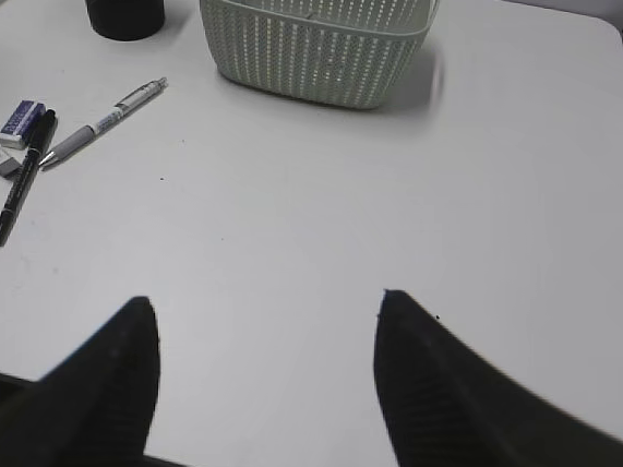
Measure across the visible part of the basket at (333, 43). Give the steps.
True size ≈ 18.1 cm
Edges: (210, 45), (419, 45)
Apparent size = 419 − 210 = 209 px
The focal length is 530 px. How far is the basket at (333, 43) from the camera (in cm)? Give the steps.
Depth = focal length × true size / apparent size = 530 × 18.1 / 209 = 45.9 cm
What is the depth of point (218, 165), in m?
0.445
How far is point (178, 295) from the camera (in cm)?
36.9
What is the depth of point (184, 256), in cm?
38.9
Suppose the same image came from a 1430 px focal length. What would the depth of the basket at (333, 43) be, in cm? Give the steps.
Depth = focal length × true size / apparent size = 1430 × 18.1 / 209 = 123.8 cm
